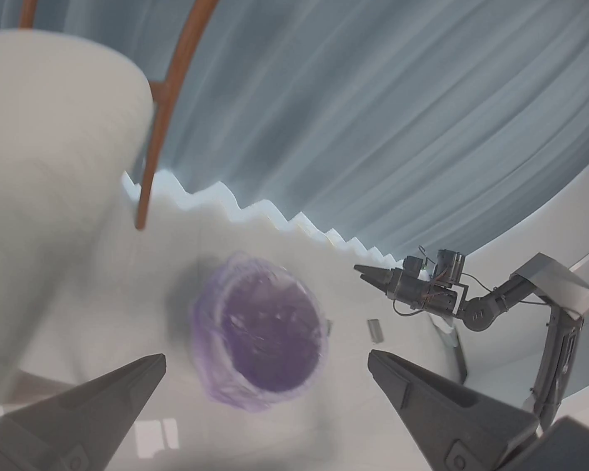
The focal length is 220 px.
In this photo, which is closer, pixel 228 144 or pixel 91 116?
pixel 91 116

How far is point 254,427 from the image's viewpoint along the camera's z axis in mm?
411

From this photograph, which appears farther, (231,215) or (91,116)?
(231,215)

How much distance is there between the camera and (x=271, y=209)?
929mm

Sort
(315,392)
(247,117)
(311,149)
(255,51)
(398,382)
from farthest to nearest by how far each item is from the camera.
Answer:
(311,149) → (315,392) → (247,117) → (255,51) → (398,382)

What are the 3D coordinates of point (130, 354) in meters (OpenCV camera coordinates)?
(-0.341, 0.251, 0.334)

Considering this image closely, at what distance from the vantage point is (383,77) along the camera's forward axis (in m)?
0.538

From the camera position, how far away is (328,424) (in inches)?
21.24

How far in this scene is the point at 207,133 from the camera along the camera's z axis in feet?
1.661

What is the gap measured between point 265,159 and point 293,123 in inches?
5.60

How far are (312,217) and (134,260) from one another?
2.461 feet

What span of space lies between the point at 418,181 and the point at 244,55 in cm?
82.3

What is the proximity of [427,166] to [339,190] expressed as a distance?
1.271 ft

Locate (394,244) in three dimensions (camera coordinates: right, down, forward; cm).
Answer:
(63.8, 4.8, 133.5)

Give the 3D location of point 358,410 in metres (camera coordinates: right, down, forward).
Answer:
(0.261, 0.635, 0.646)

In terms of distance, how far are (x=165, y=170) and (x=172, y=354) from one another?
1.809ft

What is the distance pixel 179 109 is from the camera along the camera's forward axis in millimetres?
456

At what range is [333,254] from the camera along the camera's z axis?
106.5cm

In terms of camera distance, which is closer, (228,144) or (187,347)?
(187,347)

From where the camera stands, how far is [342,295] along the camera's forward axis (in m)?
0.935

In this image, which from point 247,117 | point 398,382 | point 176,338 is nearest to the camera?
point 398,382

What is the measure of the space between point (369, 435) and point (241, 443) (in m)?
0.540

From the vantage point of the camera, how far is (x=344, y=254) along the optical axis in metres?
1.136
